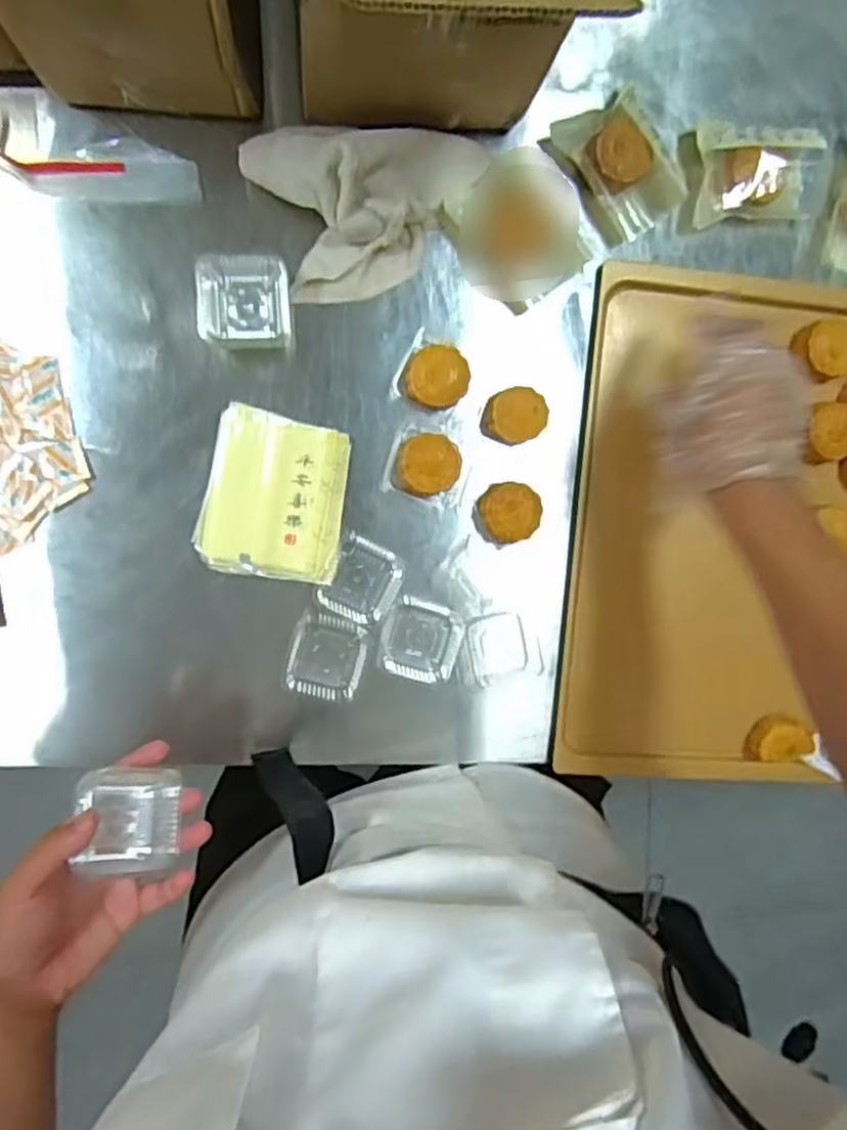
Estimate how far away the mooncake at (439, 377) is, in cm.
59.7
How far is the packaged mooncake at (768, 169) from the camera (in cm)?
60.9
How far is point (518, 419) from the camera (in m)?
0.591
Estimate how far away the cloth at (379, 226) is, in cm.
56.3
